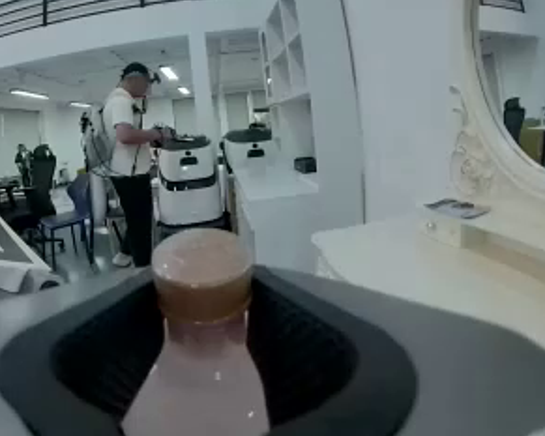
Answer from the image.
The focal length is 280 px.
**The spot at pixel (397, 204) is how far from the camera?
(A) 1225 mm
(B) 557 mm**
A

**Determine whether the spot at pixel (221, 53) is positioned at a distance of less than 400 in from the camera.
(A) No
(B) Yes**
B

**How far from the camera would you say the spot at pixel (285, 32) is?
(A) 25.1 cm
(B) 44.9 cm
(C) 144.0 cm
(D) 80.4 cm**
C

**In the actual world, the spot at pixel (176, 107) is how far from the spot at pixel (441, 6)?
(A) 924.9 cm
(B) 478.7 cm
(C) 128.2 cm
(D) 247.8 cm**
B

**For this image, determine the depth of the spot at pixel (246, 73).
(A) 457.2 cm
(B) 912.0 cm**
A

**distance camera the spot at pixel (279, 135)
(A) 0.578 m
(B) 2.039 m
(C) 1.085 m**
B

